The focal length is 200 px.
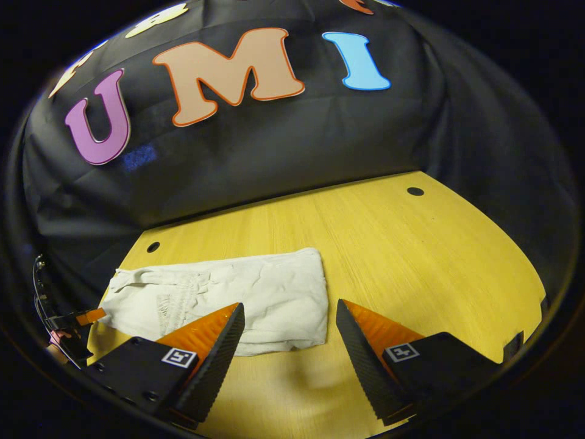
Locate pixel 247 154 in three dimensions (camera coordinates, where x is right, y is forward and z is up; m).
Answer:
(-0.129, 0.529, 0.215)

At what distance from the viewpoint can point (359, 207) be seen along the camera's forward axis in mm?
517

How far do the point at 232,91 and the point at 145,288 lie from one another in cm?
61.9

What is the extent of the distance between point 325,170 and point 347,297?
44.0cm

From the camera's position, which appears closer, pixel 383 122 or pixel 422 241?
pixel 422 241

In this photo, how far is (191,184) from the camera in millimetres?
557

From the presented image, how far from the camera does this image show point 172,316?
27.8cm

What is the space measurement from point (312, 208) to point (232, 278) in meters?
0.311

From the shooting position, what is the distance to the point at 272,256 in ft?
1.339

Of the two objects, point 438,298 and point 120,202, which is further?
point 120,202

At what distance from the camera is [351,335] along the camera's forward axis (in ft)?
0.349

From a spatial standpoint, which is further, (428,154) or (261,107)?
(428,154)

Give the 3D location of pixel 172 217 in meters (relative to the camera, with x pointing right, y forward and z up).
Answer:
(-0.442, 0.623, 0.009)

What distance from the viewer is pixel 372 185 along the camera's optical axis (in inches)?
23.83

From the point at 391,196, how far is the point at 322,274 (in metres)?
0.366

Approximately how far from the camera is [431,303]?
0.770ft

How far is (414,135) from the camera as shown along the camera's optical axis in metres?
0.531

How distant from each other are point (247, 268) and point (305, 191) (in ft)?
1.230

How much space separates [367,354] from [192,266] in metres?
0.443

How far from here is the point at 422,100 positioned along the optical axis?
448 mm

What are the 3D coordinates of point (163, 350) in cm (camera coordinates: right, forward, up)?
(-6.4, 5.9, -7.4)

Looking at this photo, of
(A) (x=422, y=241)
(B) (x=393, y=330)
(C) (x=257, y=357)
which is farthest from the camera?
(A) (x=422, y=241)

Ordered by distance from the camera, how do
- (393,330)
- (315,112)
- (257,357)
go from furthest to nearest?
(315,112)
(257,357)
(393,330)
